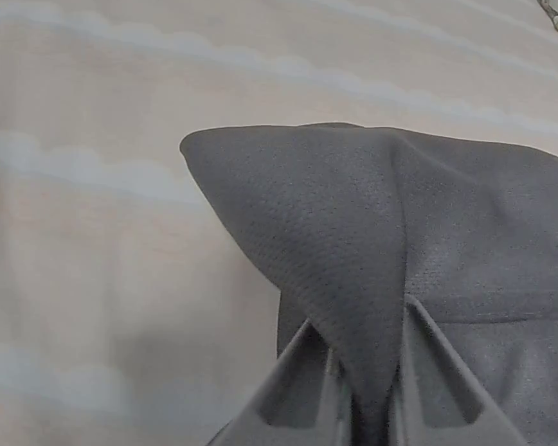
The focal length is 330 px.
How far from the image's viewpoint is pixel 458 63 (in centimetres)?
20.0

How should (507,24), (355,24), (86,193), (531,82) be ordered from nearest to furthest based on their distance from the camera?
(86,193) → (355,24) → (531,82) → (507,24)

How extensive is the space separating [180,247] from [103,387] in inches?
2.18

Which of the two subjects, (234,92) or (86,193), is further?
(234,92)

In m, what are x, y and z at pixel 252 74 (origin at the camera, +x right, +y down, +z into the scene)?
(-0.016, -0.073, 0.160)

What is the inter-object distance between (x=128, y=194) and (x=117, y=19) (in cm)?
10.1

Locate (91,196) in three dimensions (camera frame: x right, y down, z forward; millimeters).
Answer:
(-72, -7, 127)

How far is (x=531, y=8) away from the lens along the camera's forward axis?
0.283 m

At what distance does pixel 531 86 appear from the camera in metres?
0.213

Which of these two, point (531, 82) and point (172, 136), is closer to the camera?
point (172, 136)

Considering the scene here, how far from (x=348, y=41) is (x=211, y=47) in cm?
8.5

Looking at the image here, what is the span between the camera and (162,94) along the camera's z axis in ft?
0.482

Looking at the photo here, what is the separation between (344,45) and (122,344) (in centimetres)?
18.7

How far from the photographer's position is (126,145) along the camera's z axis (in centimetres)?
13.6

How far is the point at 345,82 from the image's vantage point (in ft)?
0.560

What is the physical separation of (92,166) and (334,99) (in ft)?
0.387

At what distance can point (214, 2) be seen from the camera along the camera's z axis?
0.172 meters

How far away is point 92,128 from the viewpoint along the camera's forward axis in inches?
5.31

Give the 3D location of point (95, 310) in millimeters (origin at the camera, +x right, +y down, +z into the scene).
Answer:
(-63, 32, 115)

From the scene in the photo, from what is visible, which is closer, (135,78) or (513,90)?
(135,78)

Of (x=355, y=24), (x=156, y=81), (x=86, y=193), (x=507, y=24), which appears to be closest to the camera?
(x=86, y=193)

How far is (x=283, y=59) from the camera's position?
0.168 metres

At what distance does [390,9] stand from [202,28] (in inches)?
5.72
